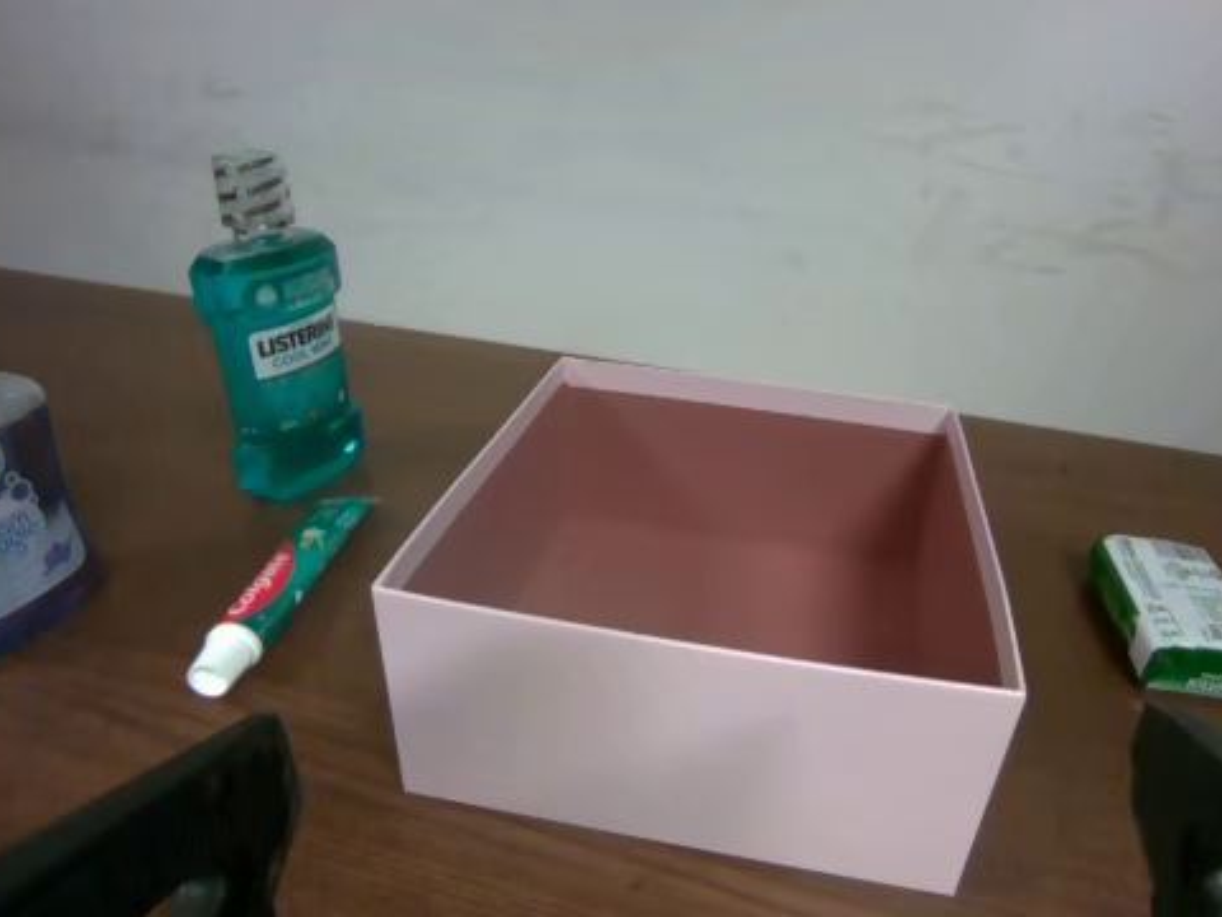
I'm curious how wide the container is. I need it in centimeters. 19.2
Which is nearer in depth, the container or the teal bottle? container
